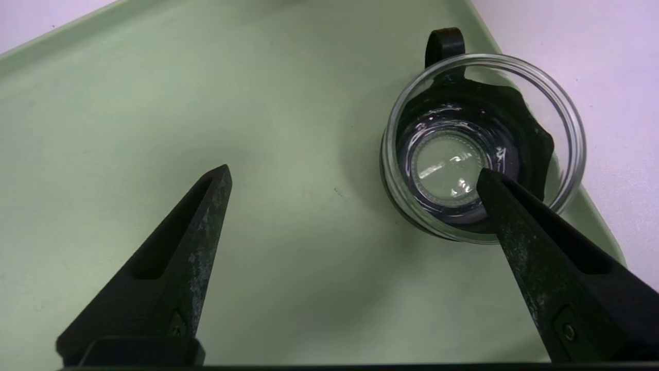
Prompt: Which sits closer to the camera, the green tray at pixel x=154, y=102 or the surface at x=164, y=309, in this frame?
Response: That would be the surface at x=164, y=309.

Prompt: What's the z-distance of the surface at x=373, y=181 from the camera?
Response: That's 18.0 cm.

Prompt: What distance is there between the green tray at pixel x=154, y=102 and the surface at x=164, y=309?
Response: Just about 16.1 cm.

Prompt: How distant is the surface at x=389, y=167 from the surface at x=468, y=141?
Response: Roughly 6.7 cm in a straight line.

Prompt: Quick one: depth of the surface at x=529, y=145?
Response: Estimated at 14.9 cm.

Prompt: What's the range from the camera to the surface at x=499, y=116?
Response: 15.6 cm from the camera.

Prompt: I'd like to know the distance between the surface at x=499, y=116 and the surface at x=529, y=145.
Response: About 1.9 cm, straight-line.

